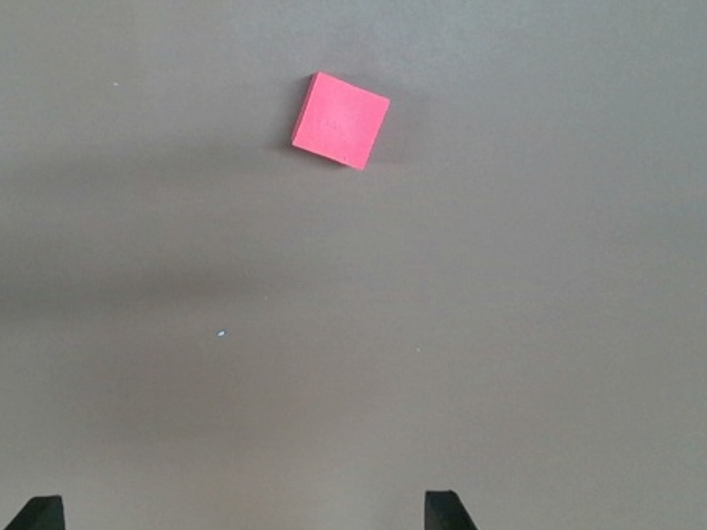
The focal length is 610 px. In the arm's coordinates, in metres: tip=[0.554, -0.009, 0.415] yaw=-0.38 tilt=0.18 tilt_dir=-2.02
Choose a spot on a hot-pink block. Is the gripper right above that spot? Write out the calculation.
Hot-pink block: pixel (340, 120)
Spot straight below the gripper: (275, 213)
Gap right in the picture ~ 0.054 m
Gap up in the picture ~ 0.085 m
Picture right, in the arm's axes = (cos(yaw), sin(yaw)) = (cos(-0.38), sin(-0.38)) = (0.929, -0.371)
Picture up, in the arm's axes = (-sin(yaw), cos(yaw)) = (0.371, 0.929)
Move = gap right * picture right + gap up * picture up = 0.054 * (0.929, -0.371) + 0.085 * (0.371, 0.929) = (0.082, 0.059) m
New position = tip + move = (0.554, -0.009) + (0.082, 0.059) = (0.636, 0.050) m
Length of the move = sqrt(0.082**2 + 0.059**2) = 0.101 m
Lined up (within 0.02 m)? 0.101 >= 0.02, so no
